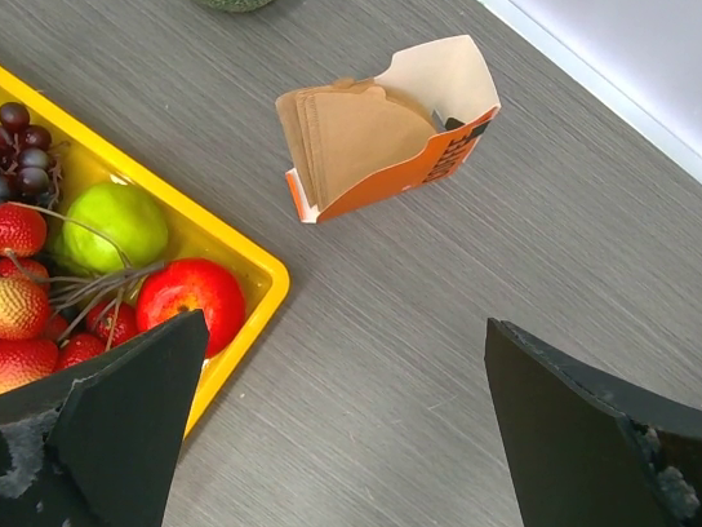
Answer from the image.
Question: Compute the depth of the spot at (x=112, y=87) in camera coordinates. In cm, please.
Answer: Roughly 42.8 cm.

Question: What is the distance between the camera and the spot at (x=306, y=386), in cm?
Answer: I'd estimate 41.6 cm.

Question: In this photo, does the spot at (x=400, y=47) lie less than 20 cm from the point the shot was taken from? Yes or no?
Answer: no

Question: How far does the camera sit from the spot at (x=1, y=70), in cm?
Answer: It's roughly 36.1 cm from the lens.

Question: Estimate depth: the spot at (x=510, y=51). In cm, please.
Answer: I'd say 47.1 cm.

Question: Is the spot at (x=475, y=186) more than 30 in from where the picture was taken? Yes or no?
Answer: no

